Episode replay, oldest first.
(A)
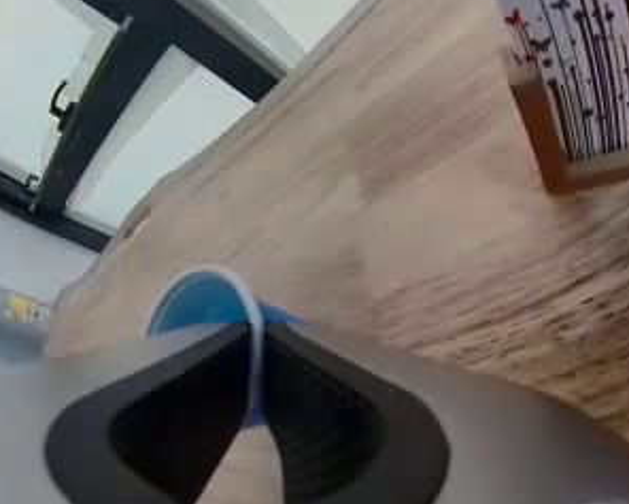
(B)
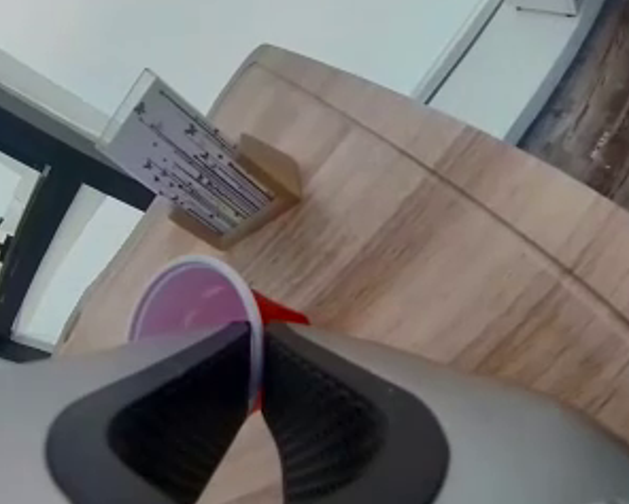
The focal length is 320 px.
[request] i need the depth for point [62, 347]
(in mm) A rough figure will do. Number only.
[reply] 600
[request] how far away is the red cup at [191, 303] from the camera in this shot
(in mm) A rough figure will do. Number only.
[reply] 137
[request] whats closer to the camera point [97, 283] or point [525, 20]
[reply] point [97, 283]
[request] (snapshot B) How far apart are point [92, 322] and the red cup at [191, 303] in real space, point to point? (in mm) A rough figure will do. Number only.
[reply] 505
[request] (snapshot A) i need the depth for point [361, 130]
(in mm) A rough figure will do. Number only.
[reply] 218
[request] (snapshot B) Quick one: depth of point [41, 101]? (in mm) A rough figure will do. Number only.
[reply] 531
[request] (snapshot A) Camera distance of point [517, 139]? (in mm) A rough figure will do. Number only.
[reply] 144
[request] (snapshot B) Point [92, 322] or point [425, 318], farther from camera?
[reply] point [92, 322]
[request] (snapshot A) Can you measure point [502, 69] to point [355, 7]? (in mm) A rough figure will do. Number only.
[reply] 197
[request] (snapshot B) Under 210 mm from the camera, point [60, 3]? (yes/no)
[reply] No.
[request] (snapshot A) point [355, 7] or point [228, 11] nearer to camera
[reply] point [355, 7]
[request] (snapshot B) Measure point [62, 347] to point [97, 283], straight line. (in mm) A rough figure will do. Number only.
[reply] 204
